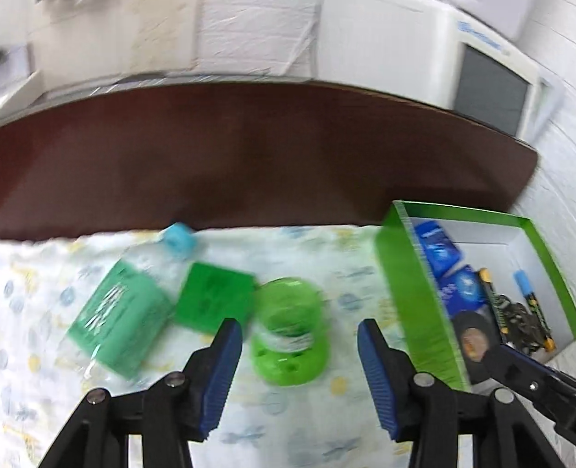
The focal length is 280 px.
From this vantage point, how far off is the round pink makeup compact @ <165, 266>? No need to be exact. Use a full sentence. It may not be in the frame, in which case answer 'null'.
null
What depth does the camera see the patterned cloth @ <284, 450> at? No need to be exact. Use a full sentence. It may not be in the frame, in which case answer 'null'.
The depth of the patterned cloth @ <284, 450> is 17 centimetres.
